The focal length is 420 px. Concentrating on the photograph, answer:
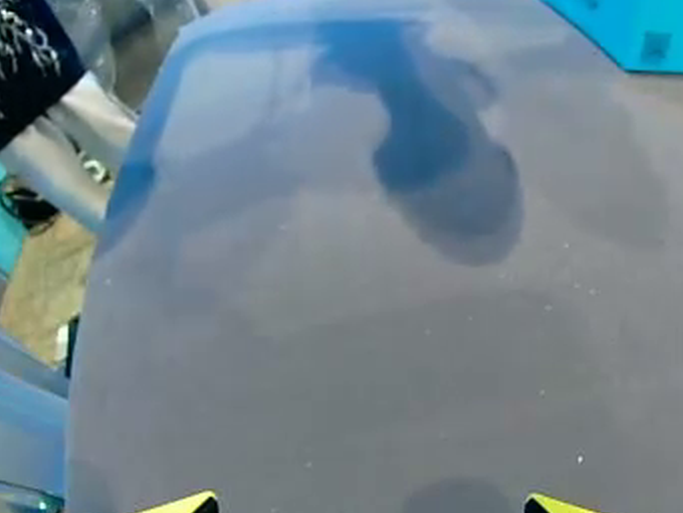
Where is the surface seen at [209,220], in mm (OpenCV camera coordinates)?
(-125, -38, 391)

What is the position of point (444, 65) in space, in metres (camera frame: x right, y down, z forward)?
(0.113, -0.229, 0.451)

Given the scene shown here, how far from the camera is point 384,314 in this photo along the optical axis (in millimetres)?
286

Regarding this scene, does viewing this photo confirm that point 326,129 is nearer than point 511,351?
No

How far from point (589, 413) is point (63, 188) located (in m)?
1.454

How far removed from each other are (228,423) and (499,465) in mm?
182

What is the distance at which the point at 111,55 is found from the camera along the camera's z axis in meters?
1.987

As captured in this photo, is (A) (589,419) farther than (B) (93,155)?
No

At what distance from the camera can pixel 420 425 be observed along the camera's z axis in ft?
0.775

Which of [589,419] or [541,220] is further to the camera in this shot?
[541,220]

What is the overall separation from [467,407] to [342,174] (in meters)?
0.229

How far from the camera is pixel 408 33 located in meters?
0.519

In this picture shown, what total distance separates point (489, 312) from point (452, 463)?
0.336 ft

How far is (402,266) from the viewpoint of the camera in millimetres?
304

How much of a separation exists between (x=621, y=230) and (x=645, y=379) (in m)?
0.121

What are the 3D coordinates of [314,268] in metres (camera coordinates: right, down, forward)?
(-0.021, 0.009, 0.324)

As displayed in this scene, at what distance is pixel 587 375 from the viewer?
225 millimetres

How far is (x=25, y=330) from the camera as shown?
63.60 inches

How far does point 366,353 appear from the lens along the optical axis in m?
0.273

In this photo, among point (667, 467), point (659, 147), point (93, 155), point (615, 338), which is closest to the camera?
point (667, 467)

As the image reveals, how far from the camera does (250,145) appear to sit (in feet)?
1.455

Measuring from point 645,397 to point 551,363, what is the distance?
0.228 ft

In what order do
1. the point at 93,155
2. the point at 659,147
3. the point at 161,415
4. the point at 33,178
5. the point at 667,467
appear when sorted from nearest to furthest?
1. the point at 667,467
2. the point at 161,415
3. the point at 659,147
4. the point at 33,178
5. the point at 93,155
